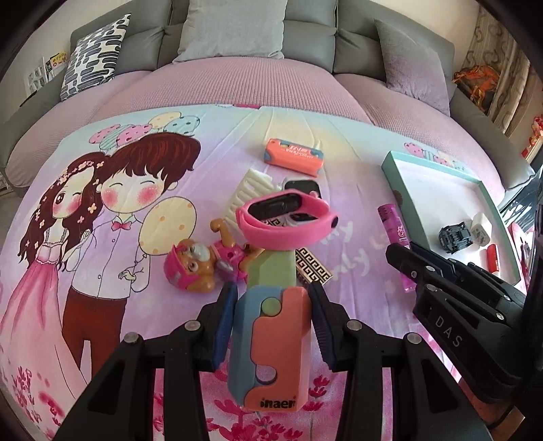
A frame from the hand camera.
### Quick one: depth of the toy knife located at 272,339? Answer in cm. Reply in plain English.
Approximately 8.8 cm.

### Are the camera and the pink wristband located at 287,221 separated by more than 9.6 cm? Reply YES or NO.
YES

### Assess if point 302,230 is at a larger distance from the camera than point 364,288. Reply YES or NO.
NO

### From this vantage point, how far off is point 418,236? Answer in cm. Reply in plain English.
Depth: 18.6 cm.

### From this vantage point, how far off is point 172,197? Answer in cm. Reply in plain English.
Depth: 19.9 cm.

### Which one's nearer, point 214,127 or point 377,85? Reply in plain English.
Point 214,127 is closer to the camera.

